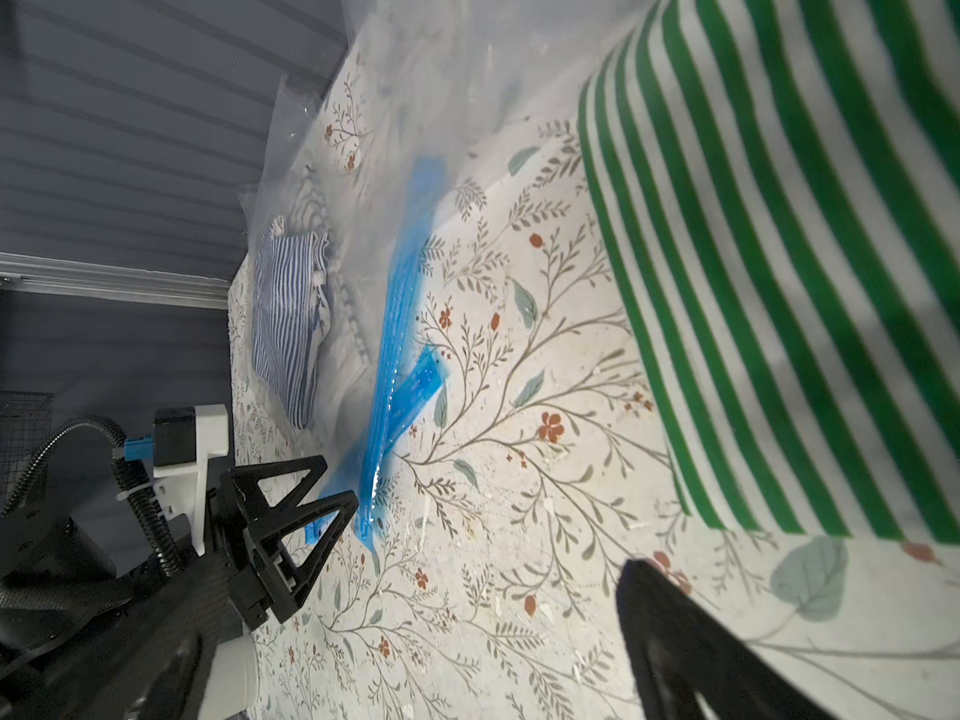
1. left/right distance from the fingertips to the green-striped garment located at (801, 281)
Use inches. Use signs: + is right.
+3.8
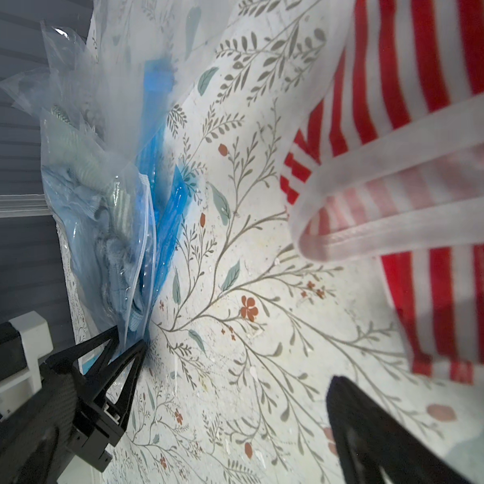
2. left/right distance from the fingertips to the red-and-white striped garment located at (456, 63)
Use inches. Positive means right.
+2.8
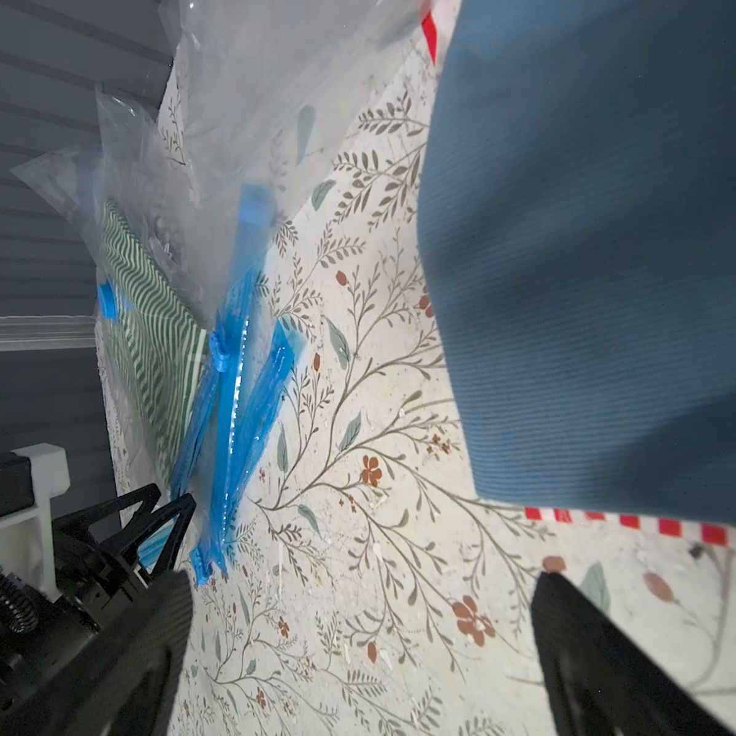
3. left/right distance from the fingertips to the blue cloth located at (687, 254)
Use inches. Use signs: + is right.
+2.8
